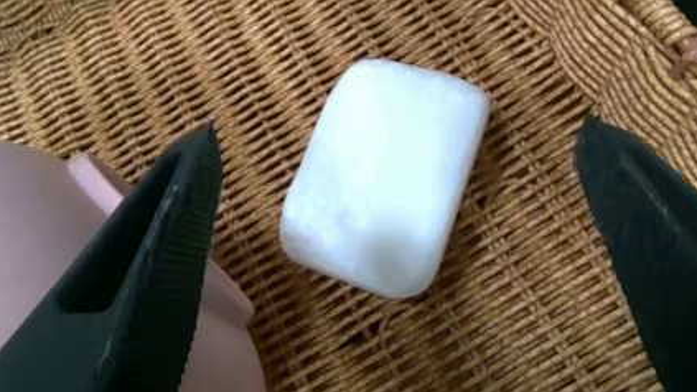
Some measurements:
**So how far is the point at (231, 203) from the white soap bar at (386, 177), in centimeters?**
8 centimetres or so.

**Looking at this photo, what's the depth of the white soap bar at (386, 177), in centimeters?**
Maybe 18 centimetres.

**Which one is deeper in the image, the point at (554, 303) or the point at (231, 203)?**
The point at (231, 203) lies farther out.

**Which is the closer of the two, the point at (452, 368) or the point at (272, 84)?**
Pretty sure it's the point at (452, 368).

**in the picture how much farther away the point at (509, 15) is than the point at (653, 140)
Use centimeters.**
by 5 centimetres

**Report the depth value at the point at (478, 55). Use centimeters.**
I'd say 23 centimetres.

